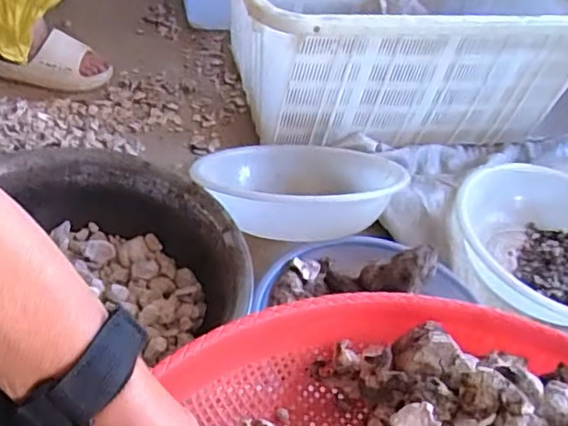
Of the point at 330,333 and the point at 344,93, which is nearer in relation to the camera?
the point at 330,333

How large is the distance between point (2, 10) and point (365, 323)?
0.90m

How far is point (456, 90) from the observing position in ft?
3.45

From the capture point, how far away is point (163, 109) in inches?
44.94

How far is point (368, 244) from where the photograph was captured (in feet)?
2.85

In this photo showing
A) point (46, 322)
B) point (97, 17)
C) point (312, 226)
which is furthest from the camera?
point (97, 17)

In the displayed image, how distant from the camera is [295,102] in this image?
1.01 meters

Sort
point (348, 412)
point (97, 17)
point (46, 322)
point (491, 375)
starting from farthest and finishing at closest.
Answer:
point (97, 17), point (348, 412), point (491, 375), point (46, 322)

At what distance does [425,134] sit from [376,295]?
72.0cm

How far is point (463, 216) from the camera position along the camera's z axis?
3.262 ft

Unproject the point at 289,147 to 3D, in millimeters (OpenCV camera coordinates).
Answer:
(7, -109, 1029)

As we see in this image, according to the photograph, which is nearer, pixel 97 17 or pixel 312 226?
pixel 312 226

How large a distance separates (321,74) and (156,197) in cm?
33.3

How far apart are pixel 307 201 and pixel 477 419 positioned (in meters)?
0.40

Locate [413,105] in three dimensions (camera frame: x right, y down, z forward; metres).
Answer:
(0.215, -0.180, 1.055)

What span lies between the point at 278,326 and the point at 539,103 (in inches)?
34.51

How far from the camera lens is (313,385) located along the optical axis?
1.478ft

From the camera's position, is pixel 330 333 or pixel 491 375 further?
pixel 330 333

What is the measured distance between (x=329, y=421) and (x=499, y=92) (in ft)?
2.63

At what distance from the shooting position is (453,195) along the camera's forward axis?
98.2 cm

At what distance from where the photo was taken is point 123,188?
856 millimetres

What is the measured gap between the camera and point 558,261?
3.227 feet

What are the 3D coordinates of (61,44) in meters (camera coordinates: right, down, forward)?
(-0.430, -0.324, 1.144)
